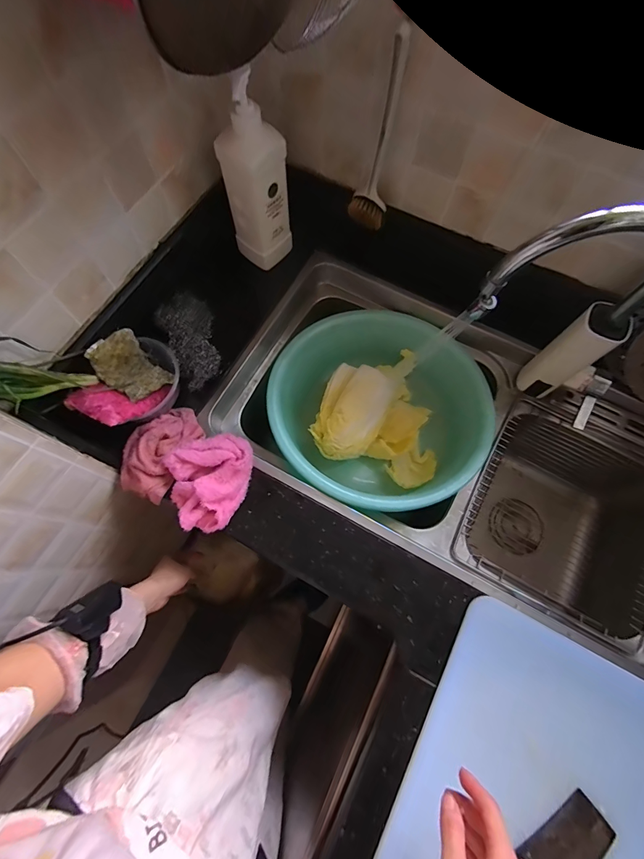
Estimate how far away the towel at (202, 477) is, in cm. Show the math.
Edges: (207, 437), (207, 533)
Real size across the line of sight ≈ 14.2 cm
Size in the image = 533 - 437 = 96 px
Focal length ≈ 370 px
Distance = focal length · real size / size in the image = 370 · 14.2 / 96 = 54.7 cm
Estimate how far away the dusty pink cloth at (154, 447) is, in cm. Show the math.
Edges: (184, 408), (131, 492)
Real size across the line of sight ≈ 15.3 cm
Size in the image = √((184 - 131)² + (492 - 408)²) = 99 px
Distance = focal length · real size / size in the image = 370 · 15.3 / 99 = 57.2 cm
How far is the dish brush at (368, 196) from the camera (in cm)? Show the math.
Edges: (411, 23), (357, 223)
Real size across the line of sight ≈ 28.8 cm
Size in the image = √((411 - 357)² + (223 - 23)²) = 207 px
Distance = focal length · real size / size in the image = 370 · 28.8 / 207 = 51.5 cm
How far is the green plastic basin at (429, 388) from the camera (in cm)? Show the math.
Edges: (265, 407), (494, 407)
Real size across the line of sight ≈ 41.7 cm
Size in the image = 494 - 265 = 229 px
Distance = focal length · real size / size in the image = 370 · 41.7 / 229 = 67.4 cm
